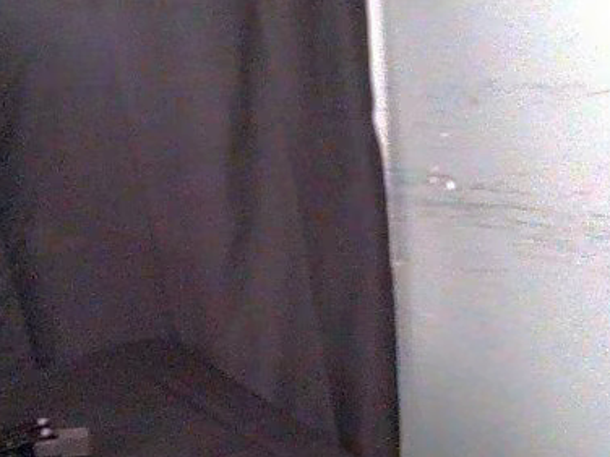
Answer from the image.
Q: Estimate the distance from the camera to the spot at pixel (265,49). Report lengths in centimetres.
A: 79.1 cm
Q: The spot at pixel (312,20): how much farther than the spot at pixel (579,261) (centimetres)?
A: 10.6 cm
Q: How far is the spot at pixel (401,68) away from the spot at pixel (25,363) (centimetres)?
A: 59.2 cm
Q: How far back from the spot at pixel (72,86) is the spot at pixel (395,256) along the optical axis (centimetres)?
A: 14.0 cm
